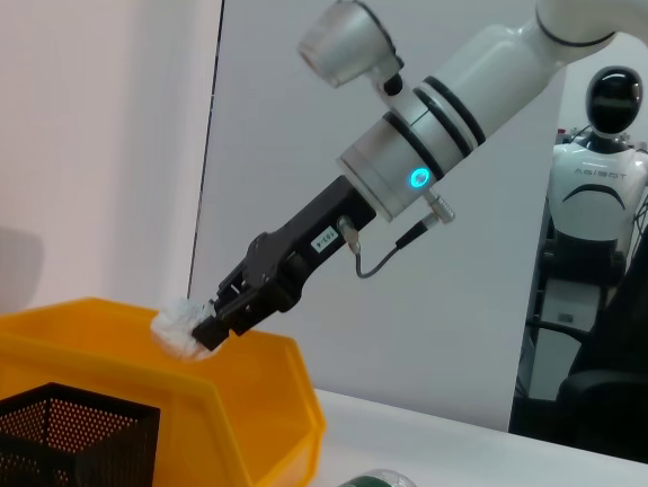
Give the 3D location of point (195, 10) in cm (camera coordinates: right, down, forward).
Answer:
(-14.3, -25.9, 76.5)

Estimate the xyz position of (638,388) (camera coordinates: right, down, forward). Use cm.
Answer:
(58.2, 26.9, 129.5)

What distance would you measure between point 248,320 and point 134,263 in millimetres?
304

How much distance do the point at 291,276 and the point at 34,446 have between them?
20.0 cm

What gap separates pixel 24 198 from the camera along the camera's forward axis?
56.9 centimetres

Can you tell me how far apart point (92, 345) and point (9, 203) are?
13.4 cm

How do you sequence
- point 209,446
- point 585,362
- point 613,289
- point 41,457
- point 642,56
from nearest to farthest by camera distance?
point 41,457 < point 209,446 < point 585,362 < point 613,289 < point 642,56

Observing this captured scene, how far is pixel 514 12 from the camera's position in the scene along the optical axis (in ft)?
2.441

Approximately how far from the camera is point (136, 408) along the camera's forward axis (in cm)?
36.5

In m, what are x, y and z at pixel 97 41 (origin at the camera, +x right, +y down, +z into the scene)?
(-0.205, -0.184, 0.624)

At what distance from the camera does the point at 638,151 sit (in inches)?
85.47

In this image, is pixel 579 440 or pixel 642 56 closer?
pixel 579 440

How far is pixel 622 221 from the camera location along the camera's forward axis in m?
2.173

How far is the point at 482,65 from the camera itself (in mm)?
418

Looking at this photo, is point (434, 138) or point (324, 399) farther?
point (324, 399)

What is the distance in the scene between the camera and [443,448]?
67.0 cm

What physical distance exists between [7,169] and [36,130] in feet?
0.145

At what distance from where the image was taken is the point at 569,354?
2436 millimetres

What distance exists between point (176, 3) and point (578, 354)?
4.958ft

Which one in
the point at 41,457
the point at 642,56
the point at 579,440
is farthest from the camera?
the point at 642,56

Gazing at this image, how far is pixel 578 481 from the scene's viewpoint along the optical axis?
633 millimetres

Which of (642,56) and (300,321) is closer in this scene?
(300,321)

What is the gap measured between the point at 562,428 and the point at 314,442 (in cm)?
95.6
